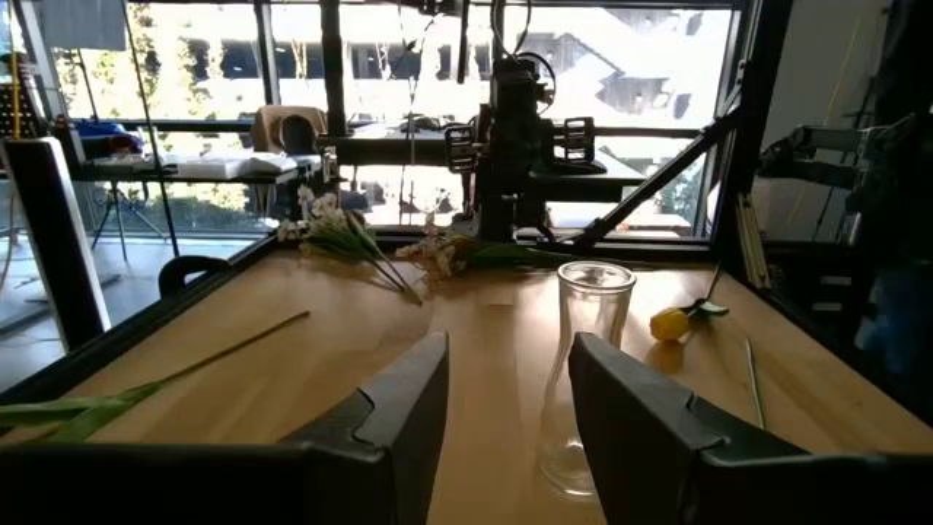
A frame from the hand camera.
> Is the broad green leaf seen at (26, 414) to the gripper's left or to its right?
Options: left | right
left
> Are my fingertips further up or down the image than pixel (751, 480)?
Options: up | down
up
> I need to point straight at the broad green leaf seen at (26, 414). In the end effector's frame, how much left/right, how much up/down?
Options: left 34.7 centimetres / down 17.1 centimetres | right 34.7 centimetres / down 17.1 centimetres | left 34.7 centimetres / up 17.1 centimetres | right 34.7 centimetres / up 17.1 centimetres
left 34.7 centimetres / down 17.1 centimetres
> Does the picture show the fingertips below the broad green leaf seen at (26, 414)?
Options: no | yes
no
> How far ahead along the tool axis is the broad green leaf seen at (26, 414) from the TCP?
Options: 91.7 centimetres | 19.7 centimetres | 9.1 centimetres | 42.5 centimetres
19.7 centimetres
